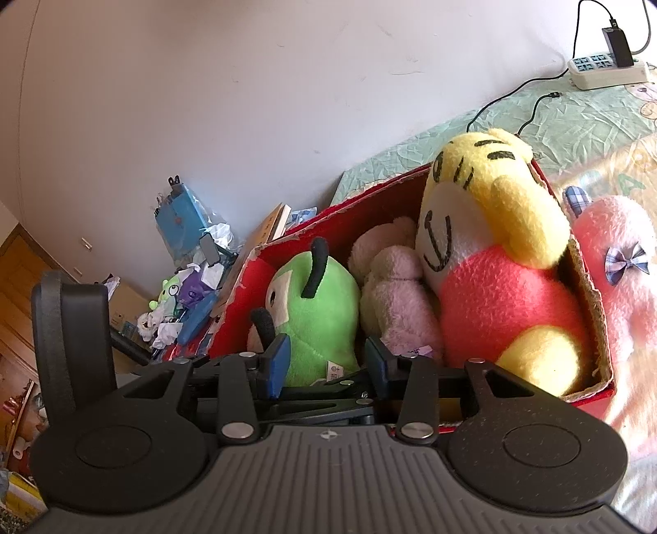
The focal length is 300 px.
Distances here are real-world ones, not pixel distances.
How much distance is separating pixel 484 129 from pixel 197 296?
820 mm

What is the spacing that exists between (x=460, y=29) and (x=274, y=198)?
633mm

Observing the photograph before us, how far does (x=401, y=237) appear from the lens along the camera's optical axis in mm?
245

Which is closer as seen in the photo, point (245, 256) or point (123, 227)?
point (245, 256)

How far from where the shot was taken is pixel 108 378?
9.5 cm

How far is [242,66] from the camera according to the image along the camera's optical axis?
561mm

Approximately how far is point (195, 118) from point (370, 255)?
0.686 m

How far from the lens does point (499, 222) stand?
0.425 feet

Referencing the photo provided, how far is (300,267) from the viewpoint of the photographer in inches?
8.81

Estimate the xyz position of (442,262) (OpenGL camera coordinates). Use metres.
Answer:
(0.063, 0.003, -0.167)

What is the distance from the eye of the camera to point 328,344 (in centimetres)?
18.3

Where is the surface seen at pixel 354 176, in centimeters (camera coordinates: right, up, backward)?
(5.0, 19.8, -65.8)

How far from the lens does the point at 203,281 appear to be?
31.21 inches

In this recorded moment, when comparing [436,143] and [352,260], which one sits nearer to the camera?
[352,260]

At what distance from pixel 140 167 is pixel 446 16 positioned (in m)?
0.953

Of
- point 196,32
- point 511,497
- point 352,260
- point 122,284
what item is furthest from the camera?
point 122,284

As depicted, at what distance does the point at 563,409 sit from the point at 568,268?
87 mm

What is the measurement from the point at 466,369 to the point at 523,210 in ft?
0.255

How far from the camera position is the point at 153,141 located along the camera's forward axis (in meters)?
0.743

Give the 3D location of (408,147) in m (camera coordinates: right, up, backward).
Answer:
(0.159, 0.248, -0.593)

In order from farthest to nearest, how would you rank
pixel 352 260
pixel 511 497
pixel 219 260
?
pixel 219 260, pixel 352 260, pixel 511 497

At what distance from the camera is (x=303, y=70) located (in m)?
0.555

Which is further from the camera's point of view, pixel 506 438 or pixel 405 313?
pixel 405 313
